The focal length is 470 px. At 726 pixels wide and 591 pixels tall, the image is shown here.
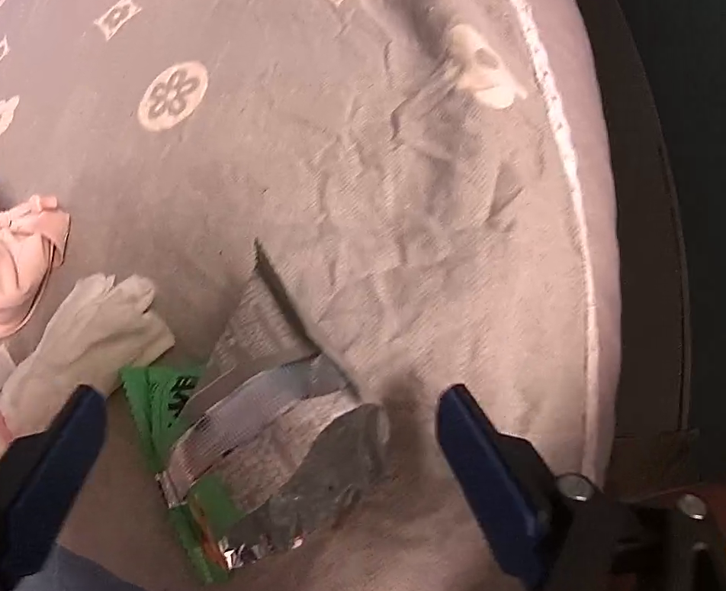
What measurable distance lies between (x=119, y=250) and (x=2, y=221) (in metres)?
0.067

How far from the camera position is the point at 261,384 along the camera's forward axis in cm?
11.7

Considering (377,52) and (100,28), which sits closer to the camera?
(377,52)

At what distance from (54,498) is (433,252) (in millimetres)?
134

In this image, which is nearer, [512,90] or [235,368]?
[235,368]

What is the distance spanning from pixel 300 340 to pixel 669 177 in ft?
2.839

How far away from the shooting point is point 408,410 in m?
0.142

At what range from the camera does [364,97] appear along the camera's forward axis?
198 millimetres

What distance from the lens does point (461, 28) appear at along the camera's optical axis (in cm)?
19.0

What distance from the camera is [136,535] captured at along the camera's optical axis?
0.133 meters

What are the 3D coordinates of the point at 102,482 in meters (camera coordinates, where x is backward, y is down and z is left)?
(-0.142, 0.071, 0.091)

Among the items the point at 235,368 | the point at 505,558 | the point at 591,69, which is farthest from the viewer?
the point at 591,69

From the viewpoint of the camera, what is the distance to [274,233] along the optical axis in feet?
0.577

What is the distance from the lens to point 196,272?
0.574ft

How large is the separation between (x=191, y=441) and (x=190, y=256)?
0.085 m

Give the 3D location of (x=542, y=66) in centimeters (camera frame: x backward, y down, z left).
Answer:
(-20.1, -10.9, -9.4)

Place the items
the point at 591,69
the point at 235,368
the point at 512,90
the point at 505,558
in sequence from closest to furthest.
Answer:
the point at 505,558 < the point at 235,368 < the point at 512,90 < the point at 591,69

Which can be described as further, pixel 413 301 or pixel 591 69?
pixel 591 69

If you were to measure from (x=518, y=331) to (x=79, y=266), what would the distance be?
18.4 centimetres

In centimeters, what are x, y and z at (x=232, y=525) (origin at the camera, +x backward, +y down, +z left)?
(-11.1, 6.2, 3.2)

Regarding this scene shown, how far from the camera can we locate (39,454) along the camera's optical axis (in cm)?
7.1

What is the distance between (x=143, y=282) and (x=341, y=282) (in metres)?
0.075

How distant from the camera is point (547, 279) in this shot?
15.9 cm
